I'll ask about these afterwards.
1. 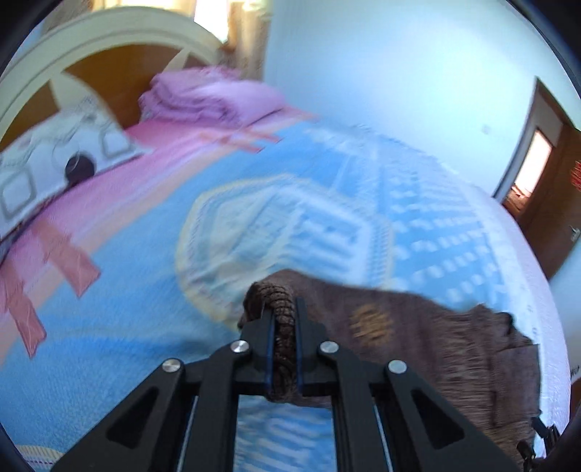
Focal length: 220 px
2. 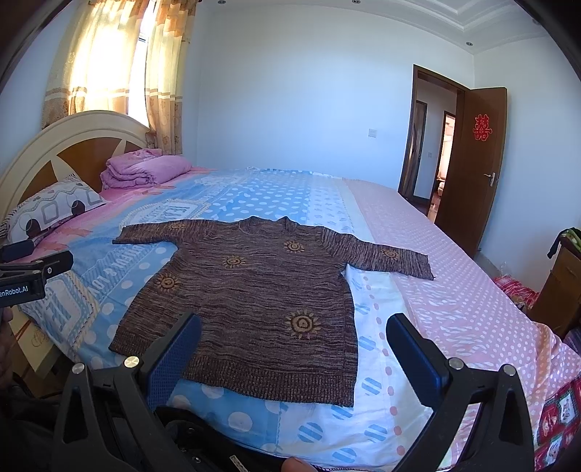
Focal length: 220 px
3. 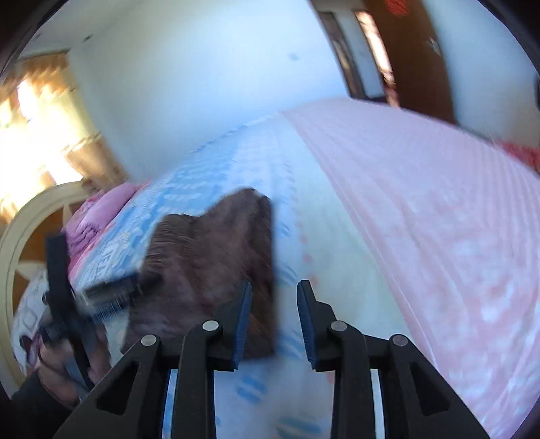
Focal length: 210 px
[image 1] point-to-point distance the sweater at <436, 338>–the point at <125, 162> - 68 cm
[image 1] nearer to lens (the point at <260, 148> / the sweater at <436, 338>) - the sweater at <436, 338>
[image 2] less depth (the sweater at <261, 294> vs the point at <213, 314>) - the point at <213, 314>
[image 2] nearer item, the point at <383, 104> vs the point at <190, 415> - the point at <190, 415>
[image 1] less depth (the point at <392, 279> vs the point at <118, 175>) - the point at <392, 279>
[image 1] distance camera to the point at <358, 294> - 27 cm
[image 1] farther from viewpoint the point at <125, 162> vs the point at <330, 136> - the point at <330, 136>
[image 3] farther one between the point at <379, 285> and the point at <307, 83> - the point at <307, 83>
